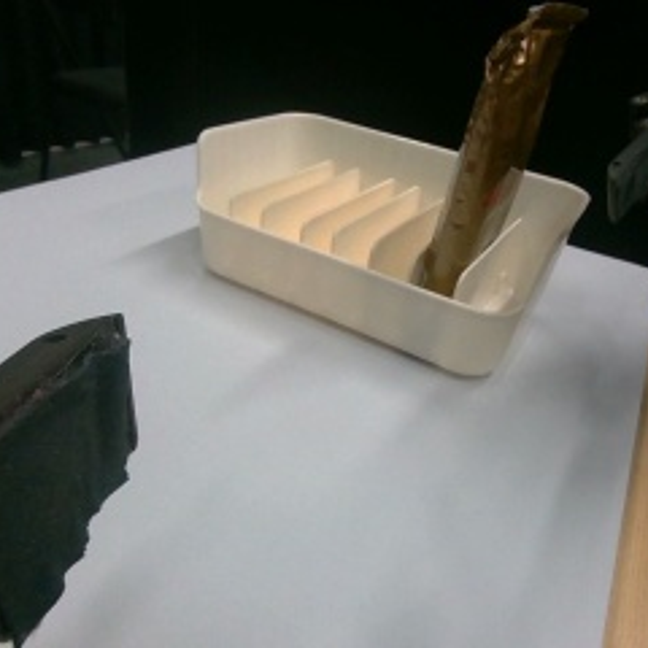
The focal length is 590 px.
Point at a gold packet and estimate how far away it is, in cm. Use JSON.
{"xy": [522, 63], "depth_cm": 27.2}
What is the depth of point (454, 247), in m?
0.324
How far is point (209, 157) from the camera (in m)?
0.386
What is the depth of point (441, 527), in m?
0.245
